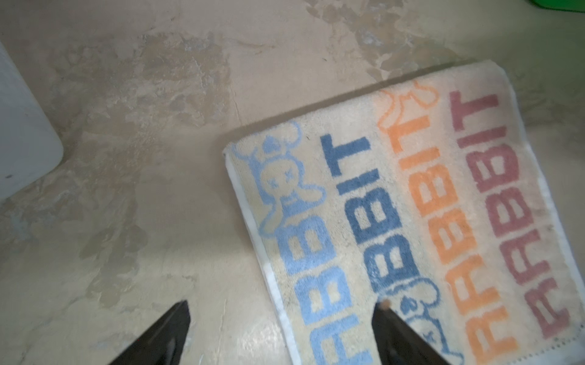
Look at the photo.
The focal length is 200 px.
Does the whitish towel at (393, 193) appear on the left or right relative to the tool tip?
right
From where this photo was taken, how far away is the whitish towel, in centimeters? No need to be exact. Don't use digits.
eighteen centimetres
